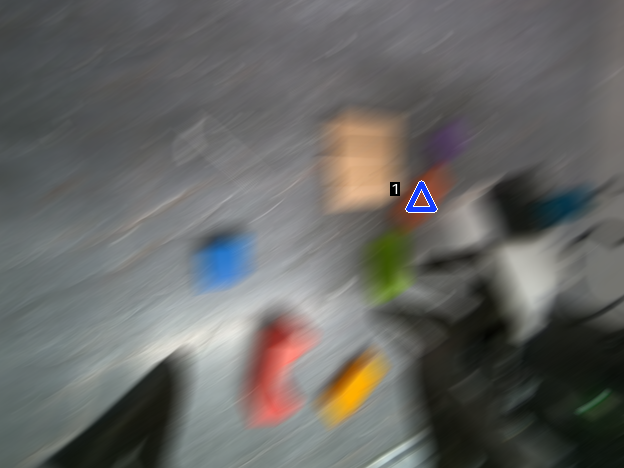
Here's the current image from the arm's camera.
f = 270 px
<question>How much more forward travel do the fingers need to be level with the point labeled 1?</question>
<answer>205 millimetres</answer>
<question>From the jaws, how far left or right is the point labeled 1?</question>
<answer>right by 135 millimetres</answer>
